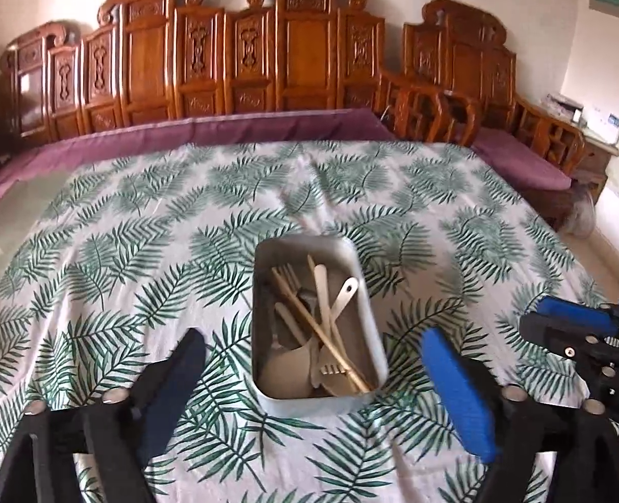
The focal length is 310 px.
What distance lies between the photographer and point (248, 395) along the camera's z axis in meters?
0.285

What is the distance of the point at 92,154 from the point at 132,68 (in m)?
0.439

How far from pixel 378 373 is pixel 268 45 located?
1286mm

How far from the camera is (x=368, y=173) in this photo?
626mm

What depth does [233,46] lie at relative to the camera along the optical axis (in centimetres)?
107.3

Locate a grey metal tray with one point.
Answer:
[259, 307]

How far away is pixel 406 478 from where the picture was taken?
0.731ft

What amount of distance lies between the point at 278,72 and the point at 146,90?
58.1cm

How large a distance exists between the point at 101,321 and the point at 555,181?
4.745 ft

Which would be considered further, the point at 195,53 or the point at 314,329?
the point at 195,53

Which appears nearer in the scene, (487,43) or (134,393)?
(134,393)

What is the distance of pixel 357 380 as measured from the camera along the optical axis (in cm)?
27.5

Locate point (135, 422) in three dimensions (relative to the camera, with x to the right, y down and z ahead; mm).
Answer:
(-49, 48, 69)

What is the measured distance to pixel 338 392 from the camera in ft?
0.889

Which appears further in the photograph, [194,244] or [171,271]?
[194,244]

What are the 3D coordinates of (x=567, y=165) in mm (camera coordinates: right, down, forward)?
(1166, -388, 1024)

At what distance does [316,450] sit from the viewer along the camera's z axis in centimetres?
24.6

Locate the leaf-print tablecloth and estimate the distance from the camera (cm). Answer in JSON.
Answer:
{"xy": [111, 256], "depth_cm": 41.4}

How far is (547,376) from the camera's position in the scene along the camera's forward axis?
0.952 ft
